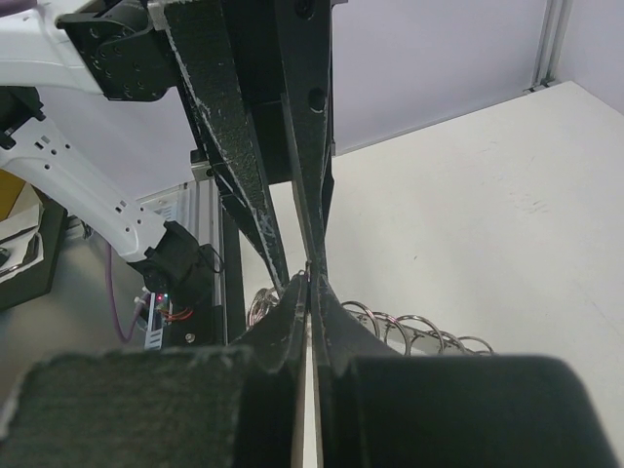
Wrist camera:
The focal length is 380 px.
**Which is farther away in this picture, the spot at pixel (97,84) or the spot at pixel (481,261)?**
The spot at pixel (481,261).

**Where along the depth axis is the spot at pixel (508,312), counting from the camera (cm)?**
Looks like 48 cm.

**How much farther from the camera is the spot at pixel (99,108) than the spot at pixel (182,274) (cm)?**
Something like 15 cm.

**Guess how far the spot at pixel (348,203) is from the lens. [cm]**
About 67 cm from the camera.

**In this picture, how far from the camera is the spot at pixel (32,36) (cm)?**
Approximately 26 cm.

